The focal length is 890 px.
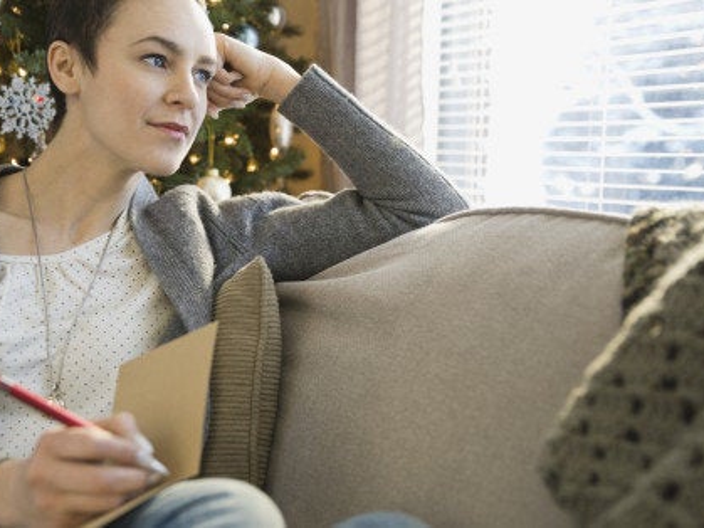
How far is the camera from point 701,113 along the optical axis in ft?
7.23

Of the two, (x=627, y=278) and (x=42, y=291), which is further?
(x=42, y=291)

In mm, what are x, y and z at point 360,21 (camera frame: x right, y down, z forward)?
(24, -730, 2671)

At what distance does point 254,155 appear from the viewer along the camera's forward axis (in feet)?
9.25

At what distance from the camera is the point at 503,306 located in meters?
0.92

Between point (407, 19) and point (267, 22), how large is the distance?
41cm

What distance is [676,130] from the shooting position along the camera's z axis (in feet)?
7.40

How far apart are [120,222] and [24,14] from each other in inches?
50.4

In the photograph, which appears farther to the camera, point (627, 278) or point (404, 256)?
point (404, 256)

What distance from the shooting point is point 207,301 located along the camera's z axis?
119 centimetres

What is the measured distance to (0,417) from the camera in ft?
3.71

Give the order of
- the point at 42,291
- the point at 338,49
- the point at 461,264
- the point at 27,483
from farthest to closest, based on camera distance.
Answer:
the point at 338,49, the point at 42,291, the point at 461,264, the point at 27,483

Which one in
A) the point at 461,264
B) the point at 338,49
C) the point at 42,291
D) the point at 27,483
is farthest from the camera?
the point at 338,49

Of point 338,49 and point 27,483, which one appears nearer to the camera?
point 27,483

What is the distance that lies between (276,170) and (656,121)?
1.05 metres

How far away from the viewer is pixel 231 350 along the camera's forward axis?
41.8 inches

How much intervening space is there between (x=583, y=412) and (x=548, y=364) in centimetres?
17

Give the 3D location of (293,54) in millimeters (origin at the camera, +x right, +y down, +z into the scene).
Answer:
(-209, -743, 3138)

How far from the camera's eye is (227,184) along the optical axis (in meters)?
2.38

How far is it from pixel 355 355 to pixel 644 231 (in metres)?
0.33

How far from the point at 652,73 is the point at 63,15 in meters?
1.47

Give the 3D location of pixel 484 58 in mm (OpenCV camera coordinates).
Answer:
(380, -593, 2586)

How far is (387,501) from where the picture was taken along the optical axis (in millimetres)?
887
